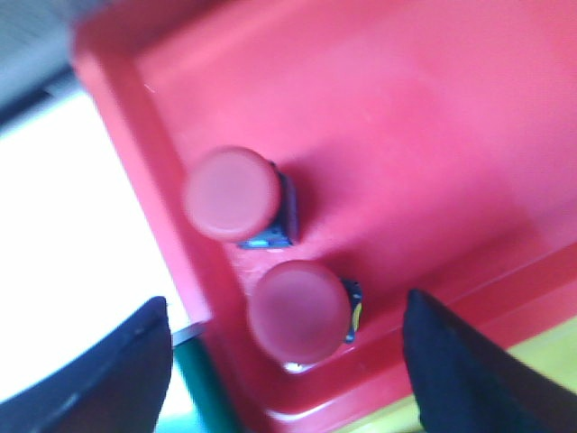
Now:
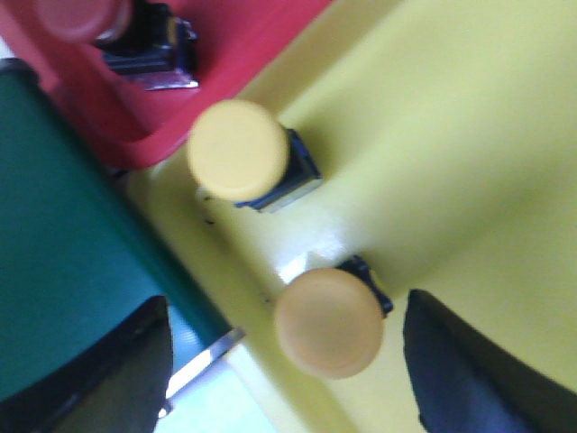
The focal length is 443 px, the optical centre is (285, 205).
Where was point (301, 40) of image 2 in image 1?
hidden
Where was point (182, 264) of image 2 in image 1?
out of view
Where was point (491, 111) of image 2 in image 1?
out of view
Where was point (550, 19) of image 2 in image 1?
out of view
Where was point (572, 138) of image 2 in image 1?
out of view
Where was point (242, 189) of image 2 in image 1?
moved
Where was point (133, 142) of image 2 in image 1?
[278, 411]
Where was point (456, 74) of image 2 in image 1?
out of view
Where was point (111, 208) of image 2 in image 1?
out of view
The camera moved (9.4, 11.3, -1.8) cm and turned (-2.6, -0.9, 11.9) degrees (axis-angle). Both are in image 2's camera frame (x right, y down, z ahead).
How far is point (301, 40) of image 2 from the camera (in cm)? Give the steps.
In image 1: hidden, so can't triangulate
Depth ≈ 20.9 cm
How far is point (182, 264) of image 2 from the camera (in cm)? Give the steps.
In image 1: out of view, so can't triangulate
Depth ≈ 18.9 cm
